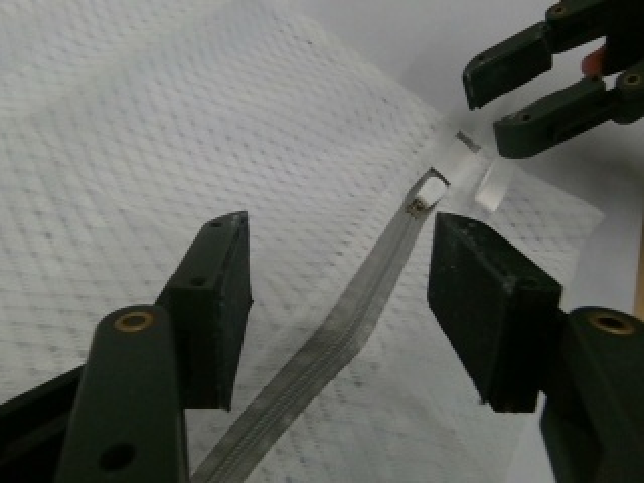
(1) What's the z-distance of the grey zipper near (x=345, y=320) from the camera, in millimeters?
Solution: roughly 161 mm
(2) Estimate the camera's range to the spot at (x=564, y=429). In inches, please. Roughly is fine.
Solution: roughly 3 in
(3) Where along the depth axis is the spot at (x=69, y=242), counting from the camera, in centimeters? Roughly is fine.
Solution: roughly 14 cm
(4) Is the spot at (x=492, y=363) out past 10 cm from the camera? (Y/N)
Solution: N
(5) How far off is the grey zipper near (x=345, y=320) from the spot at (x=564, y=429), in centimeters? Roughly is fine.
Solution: roughly 10 cm
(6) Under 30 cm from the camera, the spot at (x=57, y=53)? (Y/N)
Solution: Y
